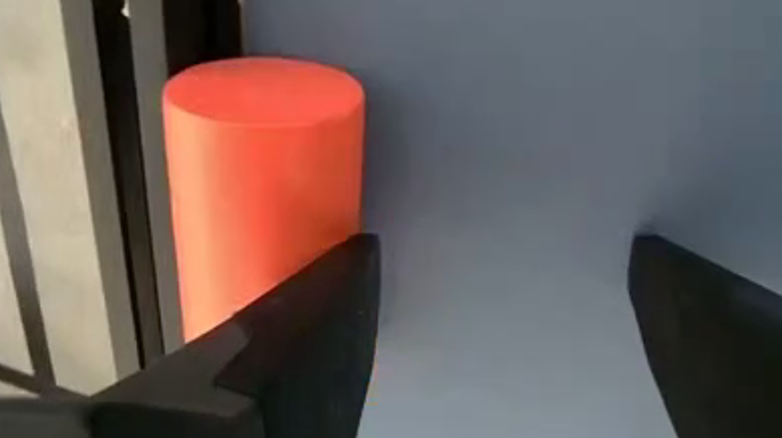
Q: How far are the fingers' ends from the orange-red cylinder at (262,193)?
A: 4.2 centimeters
